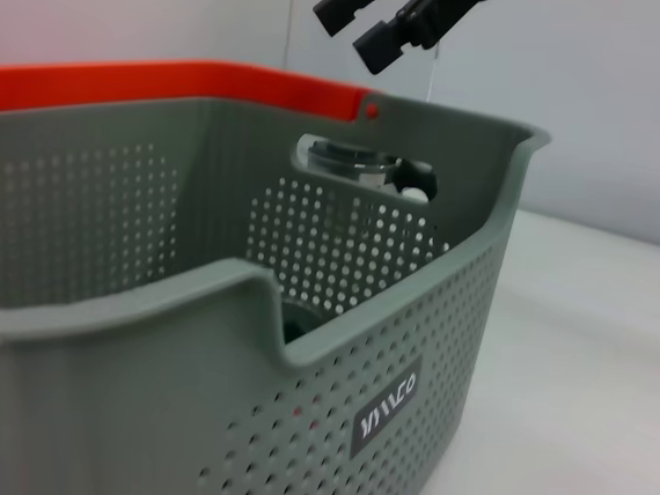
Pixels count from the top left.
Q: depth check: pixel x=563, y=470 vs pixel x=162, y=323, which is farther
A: pixel x=563, y=470
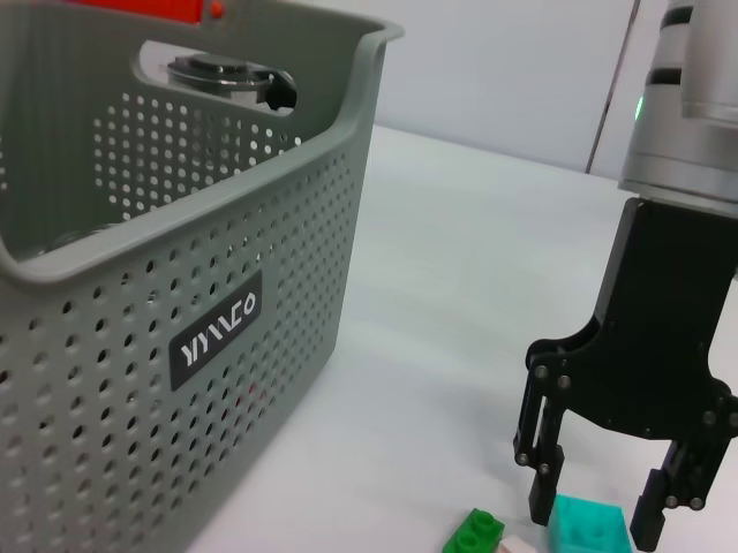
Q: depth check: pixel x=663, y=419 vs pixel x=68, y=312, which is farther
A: pixel x=663, y=419
